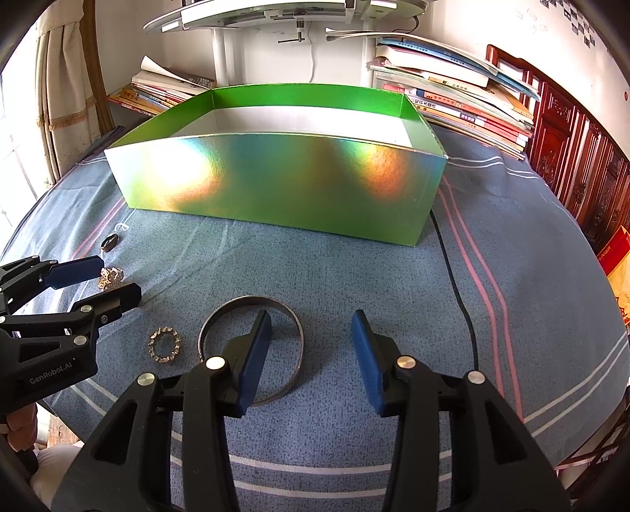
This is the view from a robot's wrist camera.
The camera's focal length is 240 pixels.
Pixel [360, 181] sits 13.4 centimetres from the camera.
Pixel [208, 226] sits 18.1 centimetres from the camera.
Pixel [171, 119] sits 22.2 centimetres from the camera.
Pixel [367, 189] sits 13.7 centimetres from the camera.
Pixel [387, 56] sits 27.6 centimetres from the camera.
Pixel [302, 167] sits 13.5 centimetres from the camera.
